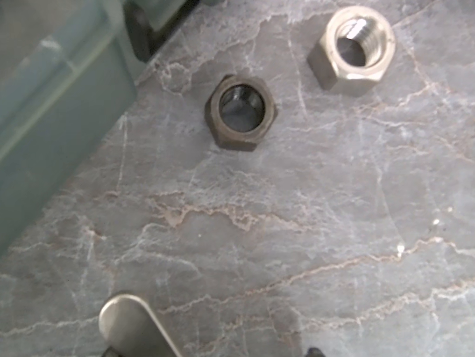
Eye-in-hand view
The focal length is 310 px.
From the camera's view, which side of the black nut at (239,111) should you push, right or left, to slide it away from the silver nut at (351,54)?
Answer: Right
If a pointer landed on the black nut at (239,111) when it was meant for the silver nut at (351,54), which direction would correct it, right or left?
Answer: Right
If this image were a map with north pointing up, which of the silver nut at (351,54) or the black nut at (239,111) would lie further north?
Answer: The silver nut
